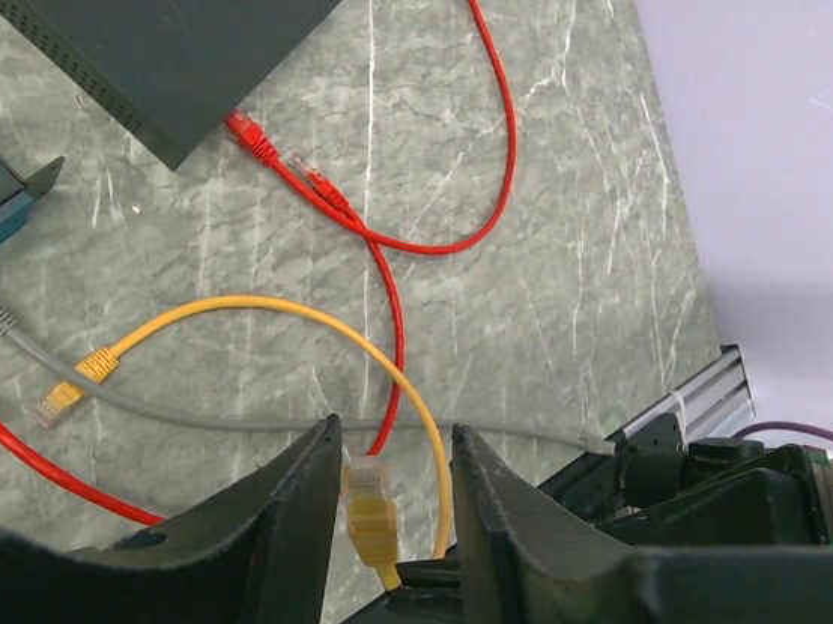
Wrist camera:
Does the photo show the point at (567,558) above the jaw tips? no
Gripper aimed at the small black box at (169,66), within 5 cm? no
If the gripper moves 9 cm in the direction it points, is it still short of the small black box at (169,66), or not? yes
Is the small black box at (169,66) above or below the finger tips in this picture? above
